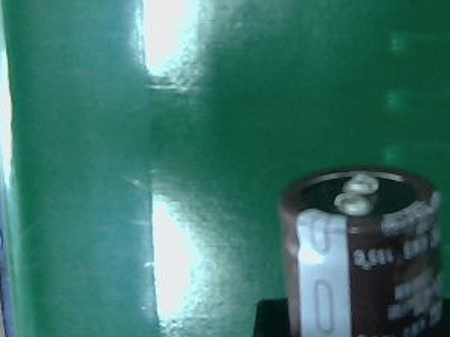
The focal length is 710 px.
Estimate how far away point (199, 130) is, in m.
0.188
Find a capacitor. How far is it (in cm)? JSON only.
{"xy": [359, 224], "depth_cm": 12.7}
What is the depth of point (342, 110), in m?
0.186
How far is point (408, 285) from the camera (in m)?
0.131
